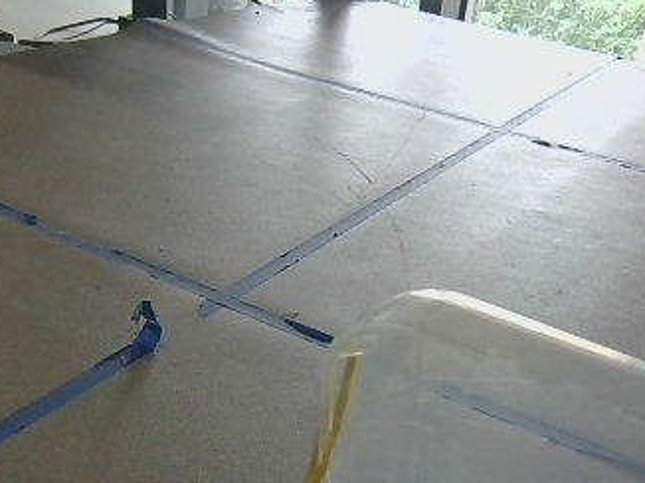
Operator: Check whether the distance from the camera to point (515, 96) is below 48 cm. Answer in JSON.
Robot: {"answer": false}
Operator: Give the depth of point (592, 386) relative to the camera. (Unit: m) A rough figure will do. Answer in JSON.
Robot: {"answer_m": 0.18}
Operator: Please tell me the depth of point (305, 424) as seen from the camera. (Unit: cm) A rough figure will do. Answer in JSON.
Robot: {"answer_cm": 38}
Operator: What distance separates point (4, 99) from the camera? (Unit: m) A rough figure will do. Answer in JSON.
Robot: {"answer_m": 0.73}
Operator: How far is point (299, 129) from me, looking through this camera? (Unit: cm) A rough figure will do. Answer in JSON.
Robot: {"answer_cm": 75}
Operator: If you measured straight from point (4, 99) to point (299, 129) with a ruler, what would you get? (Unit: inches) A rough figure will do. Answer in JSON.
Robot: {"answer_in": 9}
